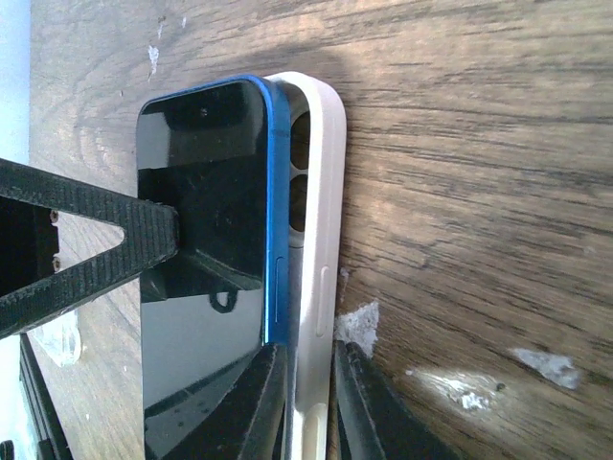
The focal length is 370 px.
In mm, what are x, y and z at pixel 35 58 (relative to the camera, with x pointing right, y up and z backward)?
(-288, 183, -397)

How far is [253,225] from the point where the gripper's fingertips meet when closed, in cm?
3.9

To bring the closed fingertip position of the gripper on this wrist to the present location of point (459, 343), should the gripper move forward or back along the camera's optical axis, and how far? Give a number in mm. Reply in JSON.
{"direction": "back", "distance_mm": 18}

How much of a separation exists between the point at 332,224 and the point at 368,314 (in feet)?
0.079

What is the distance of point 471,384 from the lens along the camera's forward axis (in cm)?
7.5

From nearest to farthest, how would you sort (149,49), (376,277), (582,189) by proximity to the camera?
(582,189), (376,277), (149,49)

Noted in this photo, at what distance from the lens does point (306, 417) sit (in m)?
0.097

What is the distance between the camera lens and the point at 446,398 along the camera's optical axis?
79 mm

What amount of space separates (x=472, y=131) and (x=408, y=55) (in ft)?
0.079

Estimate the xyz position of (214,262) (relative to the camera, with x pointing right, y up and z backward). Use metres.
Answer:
(-0.026, -0.009, -0.109)

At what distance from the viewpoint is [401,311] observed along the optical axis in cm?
8.7

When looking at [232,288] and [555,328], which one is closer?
[555,328]

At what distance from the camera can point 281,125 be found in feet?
0.307

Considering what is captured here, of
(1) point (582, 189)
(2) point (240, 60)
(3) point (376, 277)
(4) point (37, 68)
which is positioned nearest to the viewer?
(1) point (582, 189)

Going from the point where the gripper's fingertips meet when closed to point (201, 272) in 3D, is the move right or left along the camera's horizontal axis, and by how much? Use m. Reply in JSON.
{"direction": "left", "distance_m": 0.033}

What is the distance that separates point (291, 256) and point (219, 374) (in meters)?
0.041

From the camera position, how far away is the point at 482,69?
7.2cm

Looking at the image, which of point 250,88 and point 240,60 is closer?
point 250,88

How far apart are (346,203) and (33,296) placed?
9.0 centimetres

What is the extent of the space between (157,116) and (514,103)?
109 mm

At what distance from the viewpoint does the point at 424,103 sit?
8.1 cm

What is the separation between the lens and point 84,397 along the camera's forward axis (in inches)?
11.49

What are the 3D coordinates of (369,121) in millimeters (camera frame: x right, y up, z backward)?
(16, 27, -91)

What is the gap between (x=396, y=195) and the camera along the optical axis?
87mm

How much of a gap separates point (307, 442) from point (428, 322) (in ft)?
0.155

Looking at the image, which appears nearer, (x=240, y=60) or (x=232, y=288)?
(x=232, y=288)

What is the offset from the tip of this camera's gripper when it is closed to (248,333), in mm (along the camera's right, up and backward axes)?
(-16, 7, -3)
